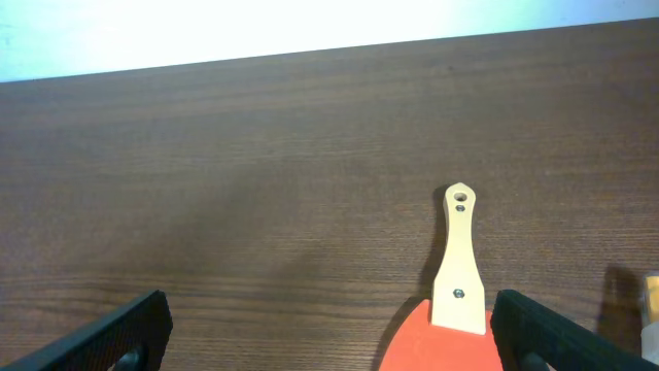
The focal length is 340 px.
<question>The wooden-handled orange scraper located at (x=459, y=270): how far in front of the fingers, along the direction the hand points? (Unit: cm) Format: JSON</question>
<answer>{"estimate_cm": 12.5}</answer>
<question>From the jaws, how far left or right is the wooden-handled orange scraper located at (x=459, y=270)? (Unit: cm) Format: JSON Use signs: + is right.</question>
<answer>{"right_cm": 9.7}</answer>
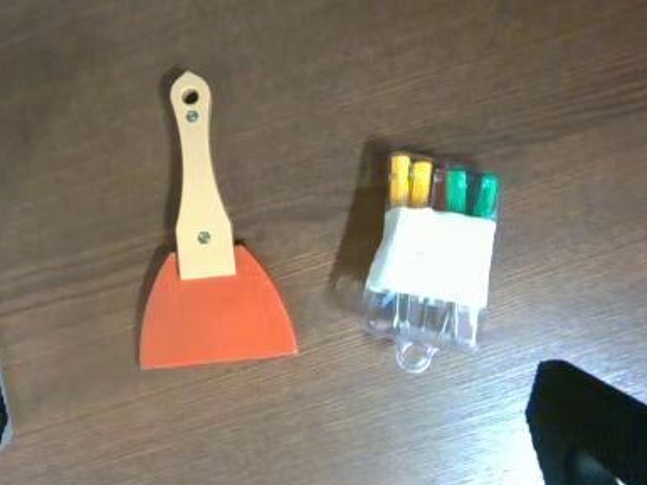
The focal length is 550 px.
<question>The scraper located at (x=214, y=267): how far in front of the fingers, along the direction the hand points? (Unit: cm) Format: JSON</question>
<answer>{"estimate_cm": 21.1}</answer>
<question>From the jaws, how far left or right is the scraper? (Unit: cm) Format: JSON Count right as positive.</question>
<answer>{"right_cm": -2.8}</answer>
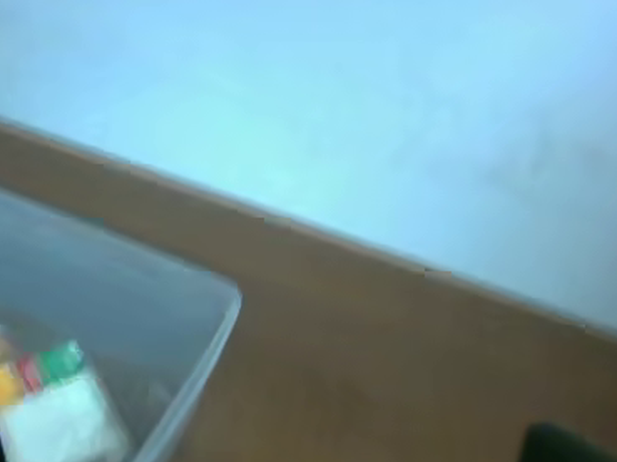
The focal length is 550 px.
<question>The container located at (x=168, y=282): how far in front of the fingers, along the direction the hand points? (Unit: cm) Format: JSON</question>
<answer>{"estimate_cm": 25.1}</answer>
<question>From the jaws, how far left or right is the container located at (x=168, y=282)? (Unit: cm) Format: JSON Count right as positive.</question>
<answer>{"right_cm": -6.3}</answer>
